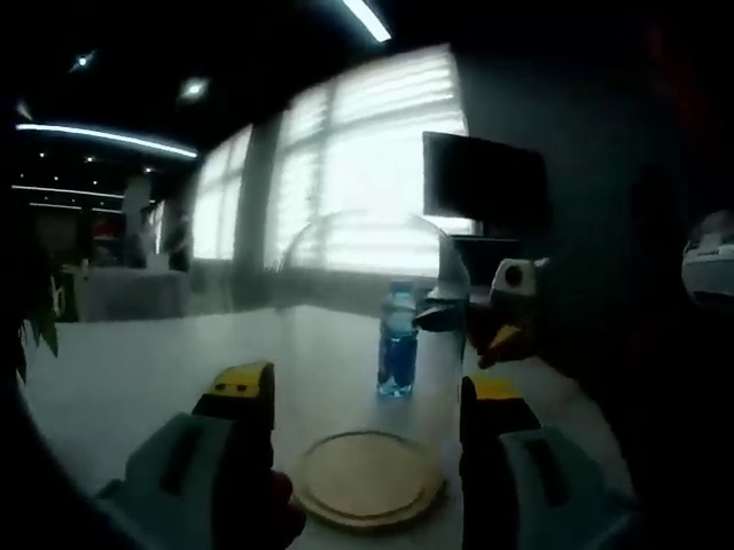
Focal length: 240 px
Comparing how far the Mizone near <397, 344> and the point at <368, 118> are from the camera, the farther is the point at <368, 118>.
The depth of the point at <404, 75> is 146 cm.
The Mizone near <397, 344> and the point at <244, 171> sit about 282 cm from each other.
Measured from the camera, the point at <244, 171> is 238 cm away.
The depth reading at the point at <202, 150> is 281 cm.
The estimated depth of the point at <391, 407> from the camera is 37 cm.
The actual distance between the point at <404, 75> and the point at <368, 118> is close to 49 cm.
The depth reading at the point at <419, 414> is 35 cm.
